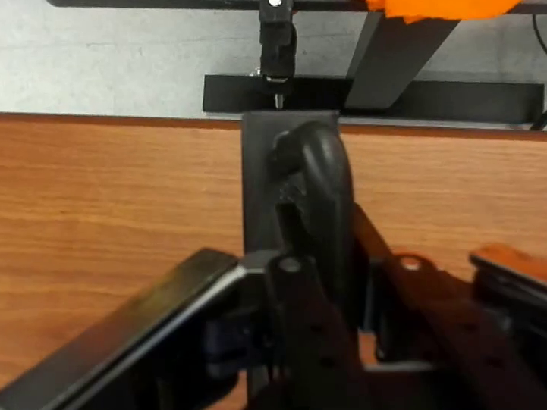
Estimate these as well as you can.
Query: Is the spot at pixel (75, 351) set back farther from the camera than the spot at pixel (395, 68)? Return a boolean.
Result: False
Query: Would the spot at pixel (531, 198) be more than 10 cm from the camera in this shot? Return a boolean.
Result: True
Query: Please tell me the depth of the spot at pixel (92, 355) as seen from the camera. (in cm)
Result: 9.5 cm
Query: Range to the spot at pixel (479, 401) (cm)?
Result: 8.5 cm
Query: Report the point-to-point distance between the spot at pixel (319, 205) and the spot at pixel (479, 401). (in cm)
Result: 6.6 cm
